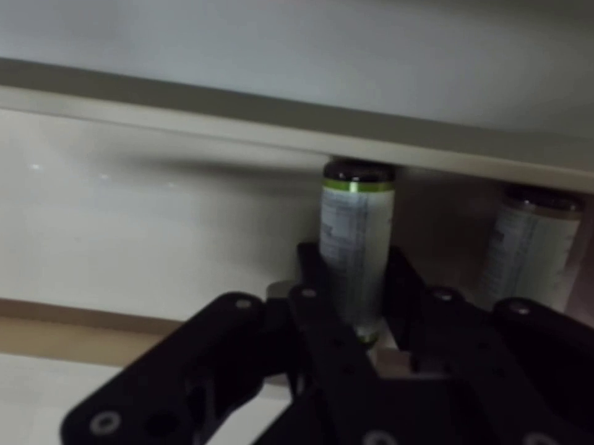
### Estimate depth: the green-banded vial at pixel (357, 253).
Approximately 0.150 m.

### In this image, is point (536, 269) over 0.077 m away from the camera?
Yes.

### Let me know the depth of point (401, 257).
Approximately 0.157 m.

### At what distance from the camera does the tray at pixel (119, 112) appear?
Approximately 0.136 m.

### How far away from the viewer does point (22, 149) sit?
Approximately 0.154 m.

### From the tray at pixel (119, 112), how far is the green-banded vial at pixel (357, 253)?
Approximately 0.087 m.

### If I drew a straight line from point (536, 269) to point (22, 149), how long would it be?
Approximately 0.179 m.

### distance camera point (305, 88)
Approximately 0.159 m.

